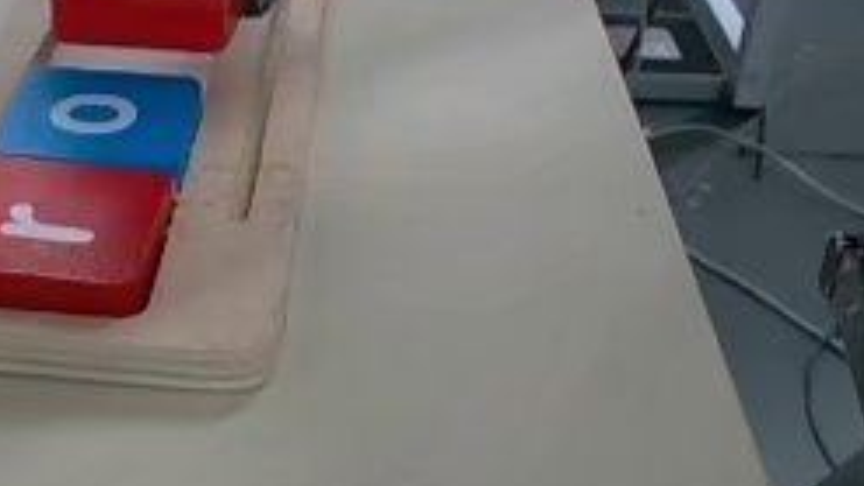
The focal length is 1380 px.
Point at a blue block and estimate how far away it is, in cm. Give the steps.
Position in the image: (117, 120)
Edges: (11, 102), (198, 130)
Span in pixels = sqrt((198 - 11)^2 + (130 - 102)^2) = 189 px
Physical span: about 3.1 cm
Depth = focal length * physical span / span in pixels = 1380 * 3.1 / 189 = 22.6 cm
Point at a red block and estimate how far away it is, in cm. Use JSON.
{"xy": [40, 236], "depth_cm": 19.1}
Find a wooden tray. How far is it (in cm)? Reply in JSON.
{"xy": [211, 330], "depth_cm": 18.2}
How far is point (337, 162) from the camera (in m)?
0.231
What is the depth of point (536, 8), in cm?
28.0
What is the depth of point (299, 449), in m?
0.173
